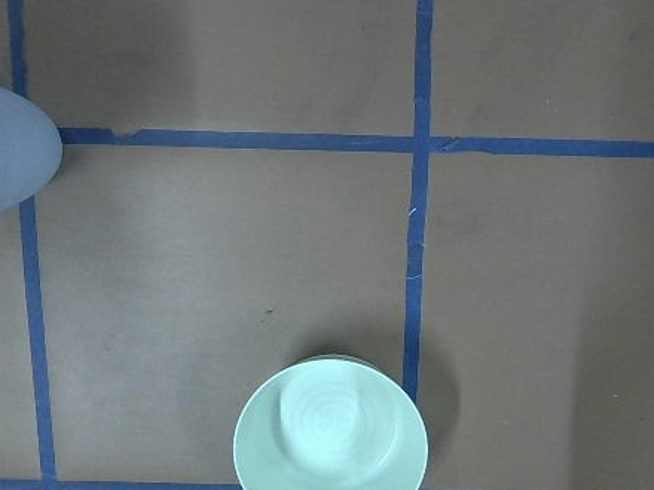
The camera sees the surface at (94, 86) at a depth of 43.5 centimeters.
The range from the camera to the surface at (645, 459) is 45.4 centimeters.
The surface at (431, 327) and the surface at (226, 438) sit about 15.9 centimeters from each other.
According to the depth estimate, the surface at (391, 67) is 42.3 centimeters from the camera.
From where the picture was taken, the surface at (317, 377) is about 45.5 centimeters away.
